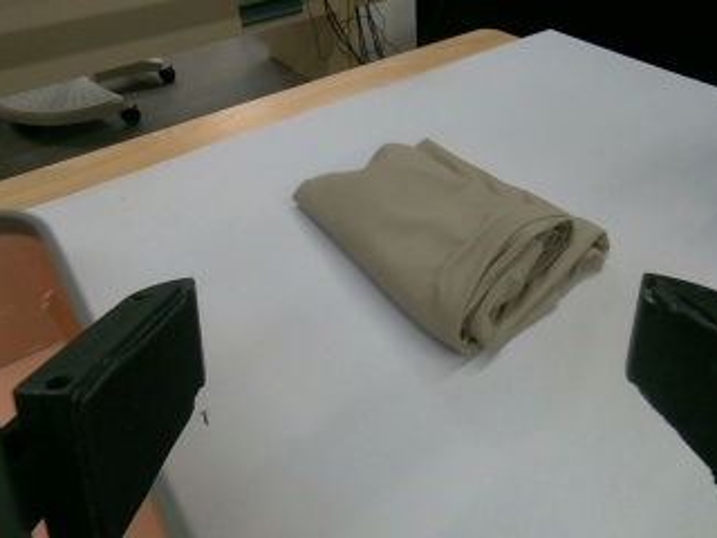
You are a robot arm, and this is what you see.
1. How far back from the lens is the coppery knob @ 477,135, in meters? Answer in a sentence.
I can't spot any coppery knob.
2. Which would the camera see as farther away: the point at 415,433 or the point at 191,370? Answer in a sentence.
My answer is the point at 415,433.
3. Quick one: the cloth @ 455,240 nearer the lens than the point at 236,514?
No.
